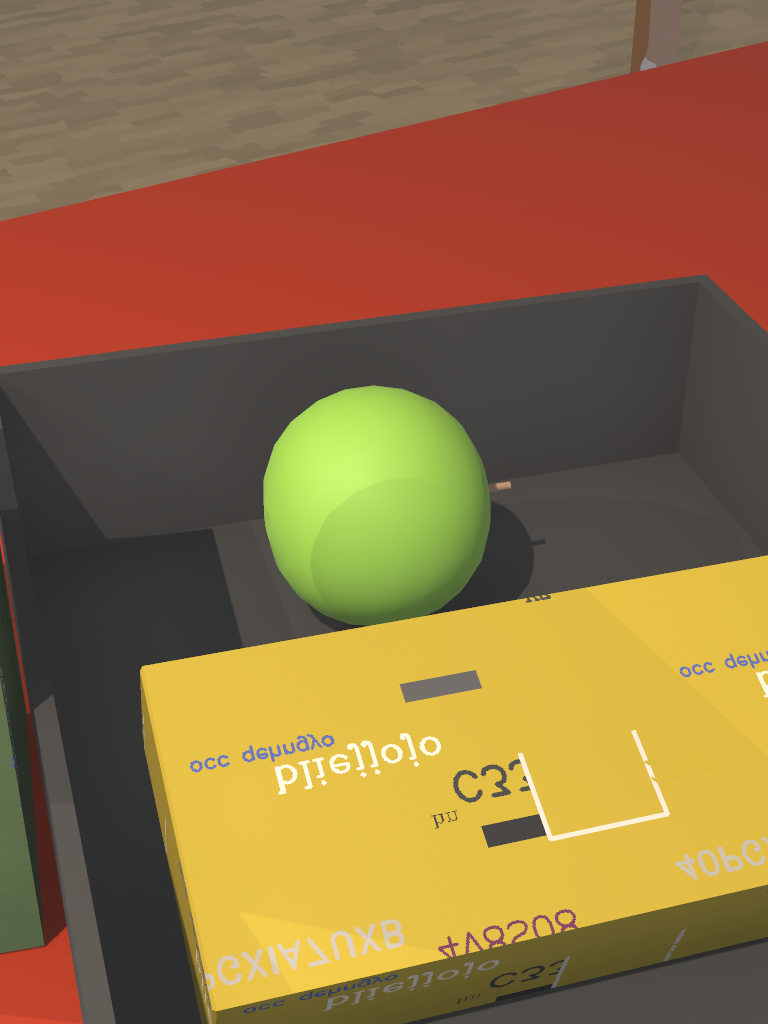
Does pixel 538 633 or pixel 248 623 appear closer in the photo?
pixel 538 633

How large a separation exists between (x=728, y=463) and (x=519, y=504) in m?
0.076

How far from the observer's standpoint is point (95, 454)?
0.551 meters

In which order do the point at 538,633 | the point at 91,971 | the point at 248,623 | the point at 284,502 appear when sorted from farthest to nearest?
the point at 248,623 > the point at 284,502 > the point at 538,633 > the point at 91,971

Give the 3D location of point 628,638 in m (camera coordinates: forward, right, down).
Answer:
(0.430, 0.065, 0.034)

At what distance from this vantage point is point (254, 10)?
4161mm

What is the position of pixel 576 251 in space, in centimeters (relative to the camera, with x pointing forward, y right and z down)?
(78.2, 9.3, -12.5)

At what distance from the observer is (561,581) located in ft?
1.816

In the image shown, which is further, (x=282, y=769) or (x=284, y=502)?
(x=284, y=502)

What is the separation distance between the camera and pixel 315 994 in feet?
1.205

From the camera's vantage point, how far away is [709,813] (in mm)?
401

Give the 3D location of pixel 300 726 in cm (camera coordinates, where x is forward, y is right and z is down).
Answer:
(40.4, -2.1, 5.3)

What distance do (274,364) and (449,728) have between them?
18.6 centimetres

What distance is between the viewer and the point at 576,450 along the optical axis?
0.609 metres

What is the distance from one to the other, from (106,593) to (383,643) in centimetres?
15.6

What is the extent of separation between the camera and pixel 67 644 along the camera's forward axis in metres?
0.524

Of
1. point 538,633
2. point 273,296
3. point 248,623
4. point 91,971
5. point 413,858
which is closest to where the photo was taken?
point 91,971

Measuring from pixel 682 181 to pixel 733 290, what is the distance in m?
0.130

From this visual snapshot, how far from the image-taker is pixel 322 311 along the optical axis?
2.388ft

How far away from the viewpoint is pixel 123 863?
0.444 m

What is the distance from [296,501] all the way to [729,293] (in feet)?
1.073

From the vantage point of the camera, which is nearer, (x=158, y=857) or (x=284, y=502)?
(x=158, y=857)

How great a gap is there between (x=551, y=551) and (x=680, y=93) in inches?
19.39
